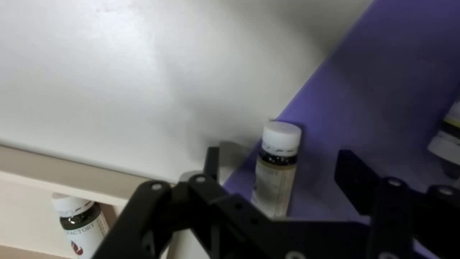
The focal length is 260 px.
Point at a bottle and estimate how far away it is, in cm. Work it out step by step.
Location: (277, 159)
Endpoints: (255, 166), (294, 173)
Size in the image = sqrt((294 - 255)^2 + (173 - 166)^2) = 40 px
Physical size: about 2.3 cm
Distance from the camera = focal length * physical size / size in the image = 260 * 2.3 / 40 = 14.9 cm
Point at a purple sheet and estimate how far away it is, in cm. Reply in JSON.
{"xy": [369, 105], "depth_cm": 16.3}
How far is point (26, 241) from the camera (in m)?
0.20
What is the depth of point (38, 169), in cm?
15.8
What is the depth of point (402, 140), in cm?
17.2
